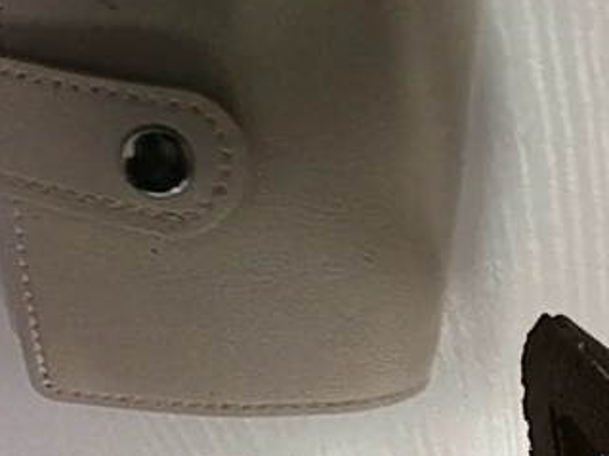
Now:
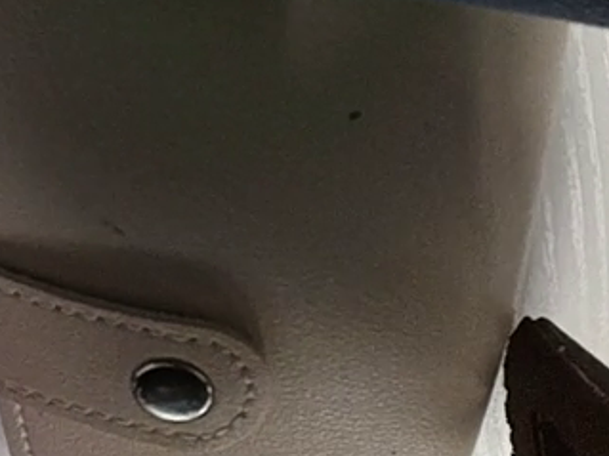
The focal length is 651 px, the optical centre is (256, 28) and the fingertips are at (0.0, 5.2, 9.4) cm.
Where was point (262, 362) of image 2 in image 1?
[238, 130]
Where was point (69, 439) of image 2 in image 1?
[62, 244]
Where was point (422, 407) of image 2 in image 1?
[390, 206]
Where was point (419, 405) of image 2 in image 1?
[386, 203]
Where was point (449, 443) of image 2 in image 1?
[417, 259]
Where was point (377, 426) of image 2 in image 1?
[348, 224]
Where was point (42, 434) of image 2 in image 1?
[37, 240]
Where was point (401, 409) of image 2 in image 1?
[370, 205]
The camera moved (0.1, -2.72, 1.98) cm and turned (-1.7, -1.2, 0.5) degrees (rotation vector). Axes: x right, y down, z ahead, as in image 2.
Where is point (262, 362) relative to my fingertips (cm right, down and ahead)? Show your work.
Same point in image 1: (238, 130)
Lens distortion: too large to triangulate
Estimated depth ≈ 7.0 cm
Right of the camera ≈ 0.1 cm
Down from the camera ≈ 4.0 cm
From the fingertips = (right, down, depth) - fingertips = (0.1, 4.0, 7.0) - (0.0, 5.2, 9.4) = (0.1, -1.2, -2.4) cm
Between the fingers? no
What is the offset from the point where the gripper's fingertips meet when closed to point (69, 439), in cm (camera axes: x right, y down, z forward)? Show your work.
Same point in image 1: (62, 244)
Lens distortion: too large to triangulate
Estimated depth ≈ 7.5 cm
Right of the camera ≈ -2.6 cm
Down from the camera ≈ 5.7 cm
From the fingertips = (right, down, depth) - fingertips = (-2.6, 5.7, 7.5) - (0.0, 5.2, 9.4) = (-2.6, 0.5, -1.9) cm
Between the fingers? maybe
